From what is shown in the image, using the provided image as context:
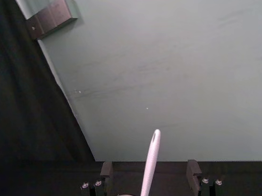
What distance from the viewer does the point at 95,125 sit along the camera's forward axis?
3.096 feet

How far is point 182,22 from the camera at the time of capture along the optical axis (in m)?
0.603

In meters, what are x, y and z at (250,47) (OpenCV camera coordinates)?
(0.361, -0.152, 0.545)

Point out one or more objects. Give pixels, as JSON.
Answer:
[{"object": "spoon", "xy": [151, 163]}]

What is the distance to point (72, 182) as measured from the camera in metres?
0.505

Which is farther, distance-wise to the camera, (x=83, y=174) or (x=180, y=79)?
(x=180, y=79)

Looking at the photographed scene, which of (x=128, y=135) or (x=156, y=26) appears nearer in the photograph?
(x=156, y=26)

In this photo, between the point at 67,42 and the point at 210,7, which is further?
the point at 67,42

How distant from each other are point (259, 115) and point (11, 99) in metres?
0.987

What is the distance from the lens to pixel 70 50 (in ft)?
2.772

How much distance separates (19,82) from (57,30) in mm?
290

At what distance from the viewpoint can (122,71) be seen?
0.765 m

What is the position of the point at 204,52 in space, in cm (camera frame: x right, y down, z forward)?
(24.2, -15.2, 60.5)

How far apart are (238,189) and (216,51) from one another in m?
0.426

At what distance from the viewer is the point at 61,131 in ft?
3.105

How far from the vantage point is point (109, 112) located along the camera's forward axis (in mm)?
873

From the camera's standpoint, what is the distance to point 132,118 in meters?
0.827

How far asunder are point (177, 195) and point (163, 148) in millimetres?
474
